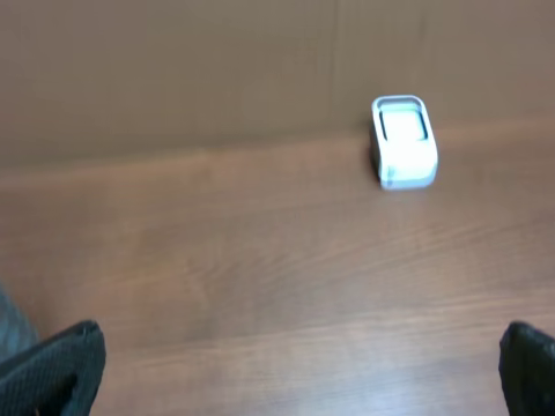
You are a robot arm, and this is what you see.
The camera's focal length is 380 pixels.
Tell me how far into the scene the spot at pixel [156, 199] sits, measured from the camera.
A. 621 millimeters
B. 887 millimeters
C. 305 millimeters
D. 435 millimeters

A

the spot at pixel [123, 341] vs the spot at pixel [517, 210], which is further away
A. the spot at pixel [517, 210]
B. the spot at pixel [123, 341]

A

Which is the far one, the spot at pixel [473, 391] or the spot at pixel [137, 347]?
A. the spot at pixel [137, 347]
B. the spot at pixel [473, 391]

A

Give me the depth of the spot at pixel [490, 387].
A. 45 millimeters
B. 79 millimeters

B

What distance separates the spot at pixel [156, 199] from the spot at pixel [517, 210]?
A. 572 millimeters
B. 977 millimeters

A

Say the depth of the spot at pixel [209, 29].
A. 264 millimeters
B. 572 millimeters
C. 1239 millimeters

B

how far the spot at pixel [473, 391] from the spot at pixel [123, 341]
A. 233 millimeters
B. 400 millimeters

B

